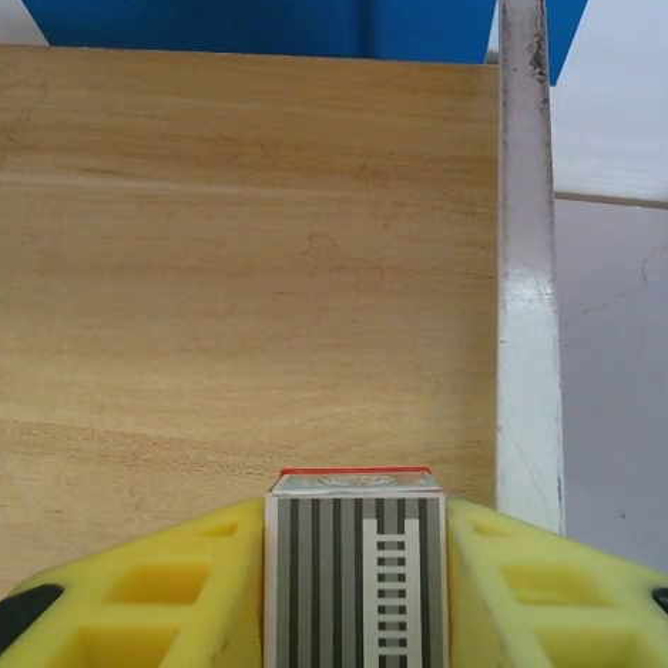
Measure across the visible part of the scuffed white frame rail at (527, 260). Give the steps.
Actual size ≈ 1.1 cm
Opposite edges: (498, 262), (553, 260)
Size in the image = √((553 - 498)² + (262 - 260)²) = 55 px
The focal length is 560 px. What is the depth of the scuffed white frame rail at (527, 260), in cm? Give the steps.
Distance = focal length · actual size / size in the image = 560 · 1.1 / 55 = 11.2 cm
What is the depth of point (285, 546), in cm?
7.8
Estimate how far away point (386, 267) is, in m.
0.14
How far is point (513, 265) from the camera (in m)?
0.12
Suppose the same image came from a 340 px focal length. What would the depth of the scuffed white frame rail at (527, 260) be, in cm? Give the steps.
Distance = focal length · actual size / size in the image = 340 · 1.1 / 55 = 6.8 cm
